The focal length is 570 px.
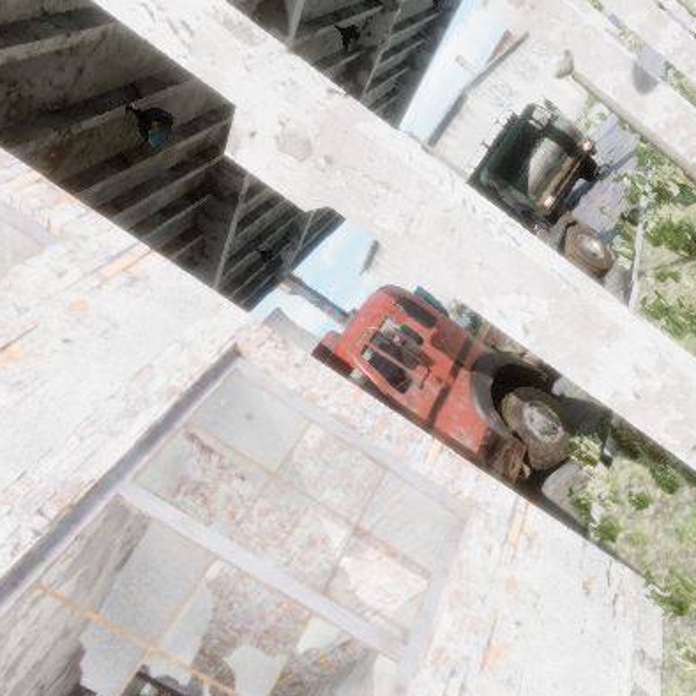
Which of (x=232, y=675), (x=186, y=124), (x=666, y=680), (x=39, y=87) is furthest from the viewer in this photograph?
(x=186, y=124)

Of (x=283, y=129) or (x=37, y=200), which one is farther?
(x=37, y=200)

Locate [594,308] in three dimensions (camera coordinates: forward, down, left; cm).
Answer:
(373, -26, -170)

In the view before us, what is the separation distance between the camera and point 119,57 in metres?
8.71

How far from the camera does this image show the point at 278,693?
9.12 meters

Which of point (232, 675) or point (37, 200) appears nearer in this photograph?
point (37, 200)

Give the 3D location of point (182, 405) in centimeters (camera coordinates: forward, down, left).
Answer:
(397, 42, 107)

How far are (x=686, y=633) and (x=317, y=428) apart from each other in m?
3.33

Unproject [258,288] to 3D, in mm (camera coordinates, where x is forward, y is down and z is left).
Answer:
(21920, -1979, 3073)

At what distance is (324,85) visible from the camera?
398cm

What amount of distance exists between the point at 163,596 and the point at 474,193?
7259mm

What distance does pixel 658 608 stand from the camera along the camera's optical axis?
4189mm

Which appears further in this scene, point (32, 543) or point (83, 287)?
point (83, 287)

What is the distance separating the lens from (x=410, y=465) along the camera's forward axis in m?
4.31

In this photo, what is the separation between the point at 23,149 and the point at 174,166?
4541 mm

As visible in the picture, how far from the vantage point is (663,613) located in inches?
155

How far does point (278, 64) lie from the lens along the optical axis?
3.89 m

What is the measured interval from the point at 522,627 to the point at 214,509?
354cm

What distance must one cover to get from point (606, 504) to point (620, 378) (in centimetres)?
270

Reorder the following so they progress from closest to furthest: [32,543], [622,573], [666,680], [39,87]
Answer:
[32,543], [666,680], [622,573], [39,87]

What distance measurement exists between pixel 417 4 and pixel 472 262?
18.9 m

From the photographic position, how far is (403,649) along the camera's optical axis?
339 cm

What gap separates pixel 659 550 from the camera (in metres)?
4.73
